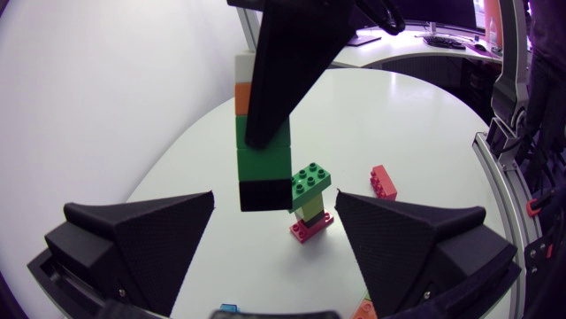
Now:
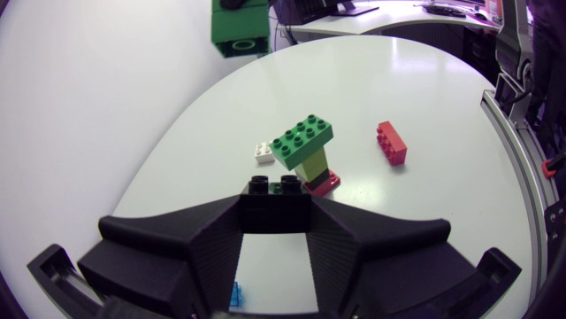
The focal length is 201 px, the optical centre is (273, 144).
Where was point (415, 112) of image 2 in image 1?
[408, 153]
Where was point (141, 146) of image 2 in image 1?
[141, 163]
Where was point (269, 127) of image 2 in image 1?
hidden
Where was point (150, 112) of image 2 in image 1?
[152, 130]
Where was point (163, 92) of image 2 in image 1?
[165, 111]
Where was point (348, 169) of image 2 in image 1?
hidden
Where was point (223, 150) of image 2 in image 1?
[223, 179]
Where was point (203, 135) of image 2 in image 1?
[204, 160]
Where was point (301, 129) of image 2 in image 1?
[302, 177]
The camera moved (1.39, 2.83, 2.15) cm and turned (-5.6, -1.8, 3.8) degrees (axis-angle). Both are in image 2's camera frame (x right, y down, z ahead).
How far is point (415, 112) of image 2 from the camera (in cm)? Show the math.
Same point in image 1: (408, 153)
Lens distortion: too large to triangulate
Estimated depth ≈ 30.5 cm
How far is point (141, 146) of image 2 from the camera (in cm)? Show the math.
Same point in image 1: (141, 163)
Lens distortion: too large to triangulate
Estimated depth ≈ 53.6 cm
